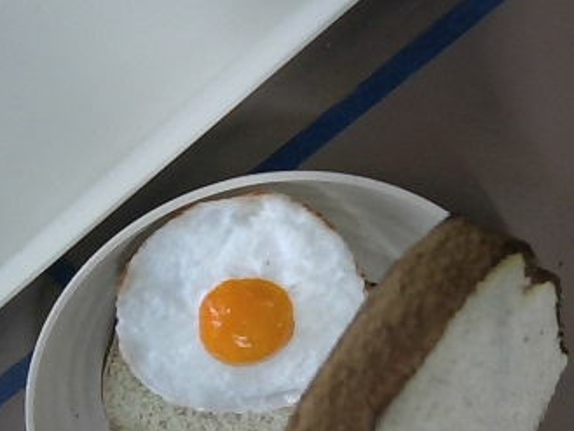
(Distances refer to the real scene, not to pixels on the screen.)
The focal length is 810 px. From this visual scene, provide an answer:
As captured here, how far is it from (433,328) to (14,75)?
0.593 ft

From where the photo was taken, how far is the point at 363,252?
12.50 inches

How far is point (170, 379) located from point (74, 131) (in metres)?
0.10

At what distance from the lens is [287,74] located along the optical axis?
29.2cm

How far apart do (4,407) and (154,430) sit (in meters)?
0.06

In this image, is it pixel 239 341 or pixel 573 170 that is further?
pixel 573 170

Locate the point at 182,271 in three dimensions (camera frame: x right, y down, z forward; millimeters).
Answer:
(-37, 20, 285)

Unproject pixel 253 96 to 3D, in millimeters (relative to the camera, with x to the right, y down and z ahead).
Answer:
(-12, -42, 292)

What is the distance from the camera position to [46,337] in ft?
0.92

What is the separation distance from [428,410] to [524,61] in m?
0.17

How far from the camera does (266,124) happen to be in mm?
297

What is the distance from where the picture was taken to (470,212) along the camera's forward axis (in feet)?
1.05

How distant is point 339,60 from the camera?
29.3 centimetres

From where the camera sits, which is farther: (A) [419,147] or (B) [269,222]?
(A) [419,147]

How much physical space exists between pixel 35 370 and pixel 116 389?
3.4 centimetres

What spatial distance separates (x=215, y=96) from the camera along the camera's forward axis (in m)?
0.29

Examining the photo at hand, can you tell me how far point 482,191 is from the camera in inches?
12.58

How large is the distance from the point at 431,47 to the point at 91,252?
145 millimetres

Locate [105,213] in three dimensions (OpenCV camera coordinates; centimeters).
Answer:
(-6.4, -0.1, 28.5)

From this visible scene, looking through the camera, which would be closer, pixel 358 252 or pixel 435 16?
pixel 435 16

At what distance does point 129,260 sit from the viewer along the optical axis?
289mm
